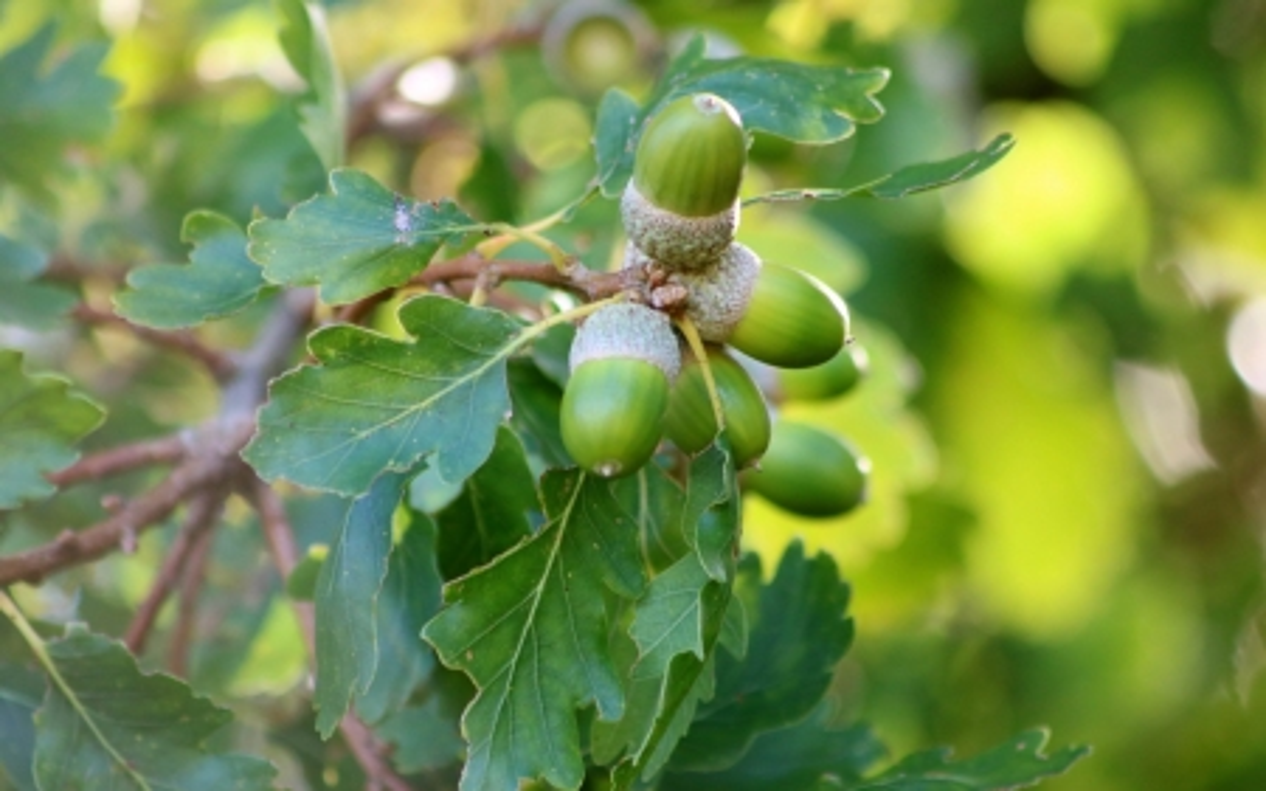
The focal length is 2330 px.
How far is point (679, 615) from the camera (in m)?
0.358
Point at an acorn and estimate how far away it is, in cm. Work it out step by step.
Position in the image: (687, 181)
Endpoints: (668, 266), (707, 94)
Size in pixels = √((707 − 668)² + (266 − 94)²) = 176 px
Physical size ≈ 2.7 cm
Distance = focal length × physical size ÷ size in pixels = 2330 × 2.7 ÷ 176 = 35.7 cm
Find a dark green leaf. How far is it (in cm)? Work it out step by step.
Position in the image: (541, 637)
Endpoints: (496, 789), (589, 477)
Size in pixels = √((589 − 496)² + (789 − 477)²) = 326 px
Physical size ≈ 5.2 cm
Distance = focal length × physical size ÷ size in pixels = 2330 × 5.2 ÷ 326 = 37.2 cm
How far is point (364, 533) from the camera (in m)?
0.374
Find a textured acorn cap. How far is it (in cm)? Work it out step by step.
Position in the image: (676, 232)
Endpoints: (623, 218), (732, 240)
Size in pixels = √((732 − 623)² + (240 − 218)²) = 111 px
Physical size ≈ 1.8 cm
Distance = focal length × physical size ÷ size in pixels = 2330 × 1.8 ÷ 111 = 37.8 cm
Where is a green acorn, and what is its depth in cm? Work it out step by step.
Position in the image: (620, 389)
Endpoints: (600, 474), (637, 305)
Size in pixels = √((637 − 600)² + (474 − 305)²) = 173 px
Physical size ≈ 2.7 cm
Distance = focal length × physical size ÷ size in pixels = 2330 × 2.7 ÷ 173 = 36.4 cm
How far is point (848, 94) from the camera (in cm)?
40.8
